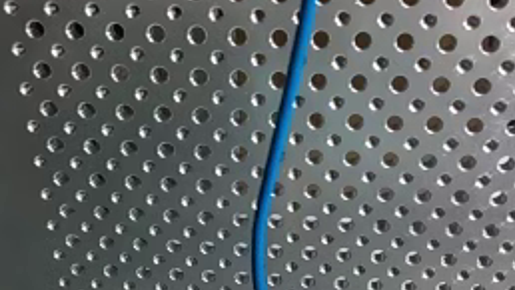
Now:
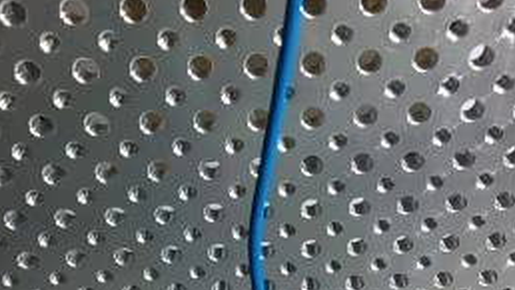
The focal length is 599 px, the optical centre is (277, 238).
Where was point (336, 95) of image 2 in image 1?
[403, 180]
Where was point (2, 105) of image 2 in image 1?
[181, 170]
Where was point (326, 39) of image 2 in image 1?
[399, 145]
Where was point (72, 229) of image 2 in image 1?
[209, 255]
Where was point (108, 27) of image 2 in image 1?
[259, 128]
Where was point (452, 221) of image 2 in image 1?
[479, 274]
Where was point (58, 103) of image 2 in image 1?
[217, 171]
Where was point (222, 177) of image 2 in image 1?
[318, 228]
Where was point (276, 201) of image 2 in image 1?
[353, 248]
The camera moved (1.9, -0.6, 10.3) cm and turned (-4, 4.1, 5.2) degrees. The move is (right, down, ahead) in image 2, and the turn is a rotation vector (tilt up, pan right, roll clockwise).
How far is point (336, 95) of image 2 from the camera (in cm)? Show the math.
Match in image 1: (403, 180)
Lens distortion: small
With the camera's turn undone = (403, 180) rotated by (4, -4.1, -5.2) degrees = (352, 129)
Disparity in y = 129 - 95 = 34 px
Pixels from centre = 129 - 238 = -109 px
Depth = (focal length * move down - pixels from centre * move ahead) / disparity = (599 * (-0.6) - (-109) * 10.3) / 34 = (-359.4 - (-1122.7)) / 34 = 763.3 / 34 = 22.4 cm
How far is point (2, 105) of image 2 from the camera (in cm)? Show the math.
Match in image 1: (181, 170)
Lens distortion: small
With the camera's turn undone = (181, 170) rotated by (4, -4.1, -5.2) degrees = (127, 137)
Disparity in x = 127 - 2 = 125 px
Pixels from centre = 127 - 277 = -150 px
Depth = (focal length * move right - pixels from centre * move ahead) / disparity = (599 * 1.9 - (-150) * 10.3) / 125 = (1138.1 - (-1545)) / 125 = 2683.1 / 125 = 21.5 cm
